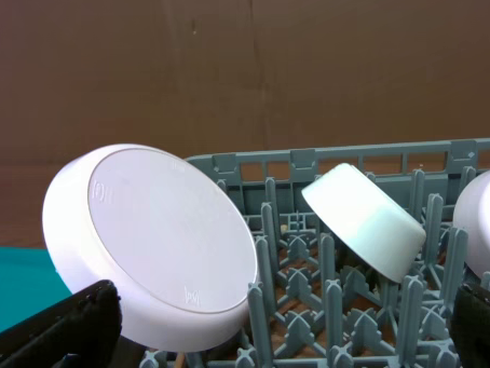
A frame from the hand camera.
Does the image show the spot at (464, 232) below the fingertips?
No.
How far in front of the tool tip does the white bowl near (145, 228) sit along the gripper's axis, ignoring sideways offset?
Roughly 13.5cm.
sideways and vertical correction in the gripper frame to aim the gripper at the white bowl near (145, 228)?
Left: 9.9cm, down: 6.7cm.
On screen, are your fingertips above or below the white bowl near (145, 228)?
Below.
